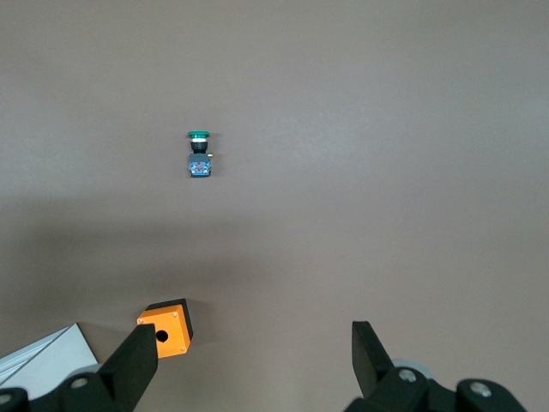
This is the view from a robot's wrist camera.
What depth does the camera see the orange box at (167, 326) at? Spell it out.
five hundred seventy-five millimetres
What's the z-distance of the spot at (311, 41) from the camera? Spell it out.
five hundred ninety-five millimetres
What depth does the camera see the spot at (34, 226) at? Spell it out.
six hundred seven millimetres
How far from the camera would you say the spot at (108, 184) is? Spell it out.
six hundred seven millimetres
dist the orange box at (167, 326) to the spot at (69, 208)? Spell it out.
two hundred eighty-four millimetres
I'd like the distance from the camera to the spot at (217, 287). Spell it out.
six hundred thirty-seven millimetres
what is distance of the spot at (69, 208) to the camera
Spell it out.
six hundred seven millimetres
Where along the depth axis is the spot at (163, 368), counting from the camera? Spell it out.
six hundred fifty millimetres
